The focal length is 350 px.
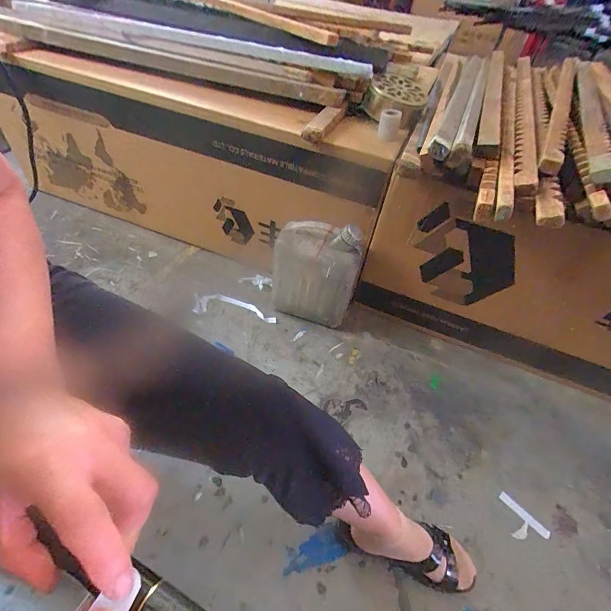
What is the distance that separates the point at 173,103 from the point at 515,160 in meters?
0.778

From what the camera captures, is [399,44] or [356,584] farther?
[399,44]

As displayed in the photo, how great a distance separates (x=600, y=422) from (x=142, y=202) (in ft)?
4.455

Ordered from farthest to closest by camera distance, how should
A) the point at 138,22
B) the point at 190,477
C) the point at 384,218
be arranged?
the point at 138,22
the point at 384,218
the point at 190,477

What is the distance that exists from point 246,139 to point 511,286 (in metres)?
0.686

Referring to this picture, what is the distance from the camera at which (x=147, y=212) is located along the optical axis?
3.503 ft

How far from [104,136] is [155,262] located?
0.353 metres

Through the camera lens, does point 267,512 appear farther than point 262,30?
No

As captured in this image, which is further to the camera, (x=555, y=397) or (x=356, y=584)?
(x=555, y=397)

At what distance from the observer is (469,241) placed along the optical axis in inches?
28.85

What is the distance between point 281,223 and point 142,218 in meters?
0.491

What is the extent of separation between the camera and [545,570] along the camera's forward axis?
61.9cm

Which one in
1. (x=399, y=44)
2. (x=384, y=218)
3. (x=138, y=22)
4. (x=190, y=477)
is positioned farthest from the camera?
(x=399, y=44)

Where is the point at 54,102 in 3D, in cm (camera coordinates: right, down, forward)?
(-65.2, -52.8, 90.3)

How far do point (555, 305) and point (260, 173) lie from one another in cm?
72.6

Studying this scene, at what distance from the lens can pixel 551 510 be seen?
0.692m

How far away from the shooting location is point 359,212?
2.641ft

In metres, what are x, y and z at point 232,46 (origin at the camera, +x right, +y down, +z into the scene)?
(-0.182, -0.642, 0.862)

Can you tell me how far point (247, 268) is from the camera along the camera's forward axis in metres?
1.073

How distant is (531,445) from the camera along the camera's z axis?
79.5 centimetres

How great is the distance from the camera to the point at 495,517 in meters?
0.673

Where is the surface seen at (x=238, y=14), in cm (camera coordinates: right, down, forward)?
(-18.7, -81.2, 97.0)

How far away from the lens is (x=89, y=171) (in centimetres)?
102.3
